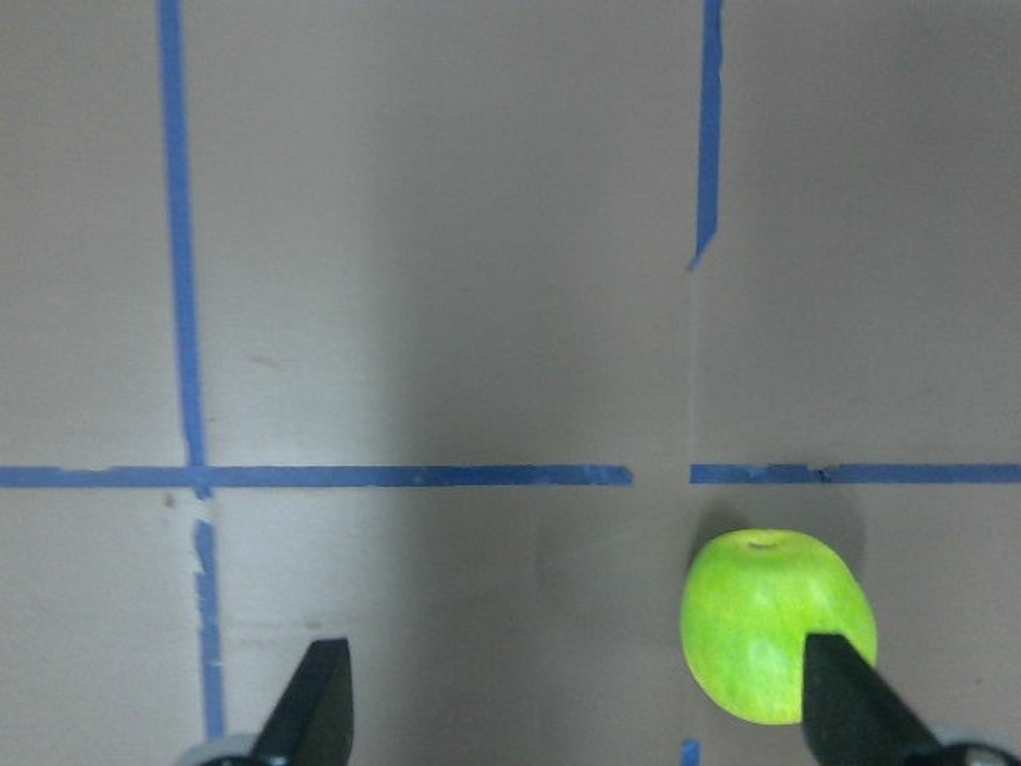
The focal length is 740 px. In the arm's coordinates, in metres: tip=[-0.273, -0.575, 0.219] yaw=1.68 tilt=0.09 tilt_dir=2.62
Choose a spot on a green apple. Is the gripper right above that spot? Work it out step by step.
Green apple: at (763, 589)
Spot straight below the gripper: (520, 480)
Error right in the image ≈ 0.106 m
Error up in the image ≈ -0.044 m
Image right, in the arm's axes = (cos(yaw), sin(yaw)) = (cos(1.68), sin(1.68)) = (-0.109, 0.994)
Image up, in the arm's axes = (-sin(yaw), cos(yaw)) = (-0.994, -0.109)
Move = error right × image right + error up × image up = 0.106 × (-0.109, 0.994) + (-0.044) × (-0.994, -0.109) = (0.032, 0.110) m
New position = tip + move = (-0.273, -0.575) + (0.032, 0.110) = (-0.241, -0.465) m
Length of the move = √(0.032² + 0.110²) = 0.115 m
Lined up (within 0.02 m)? 0.115 ≥ 0.02, so no
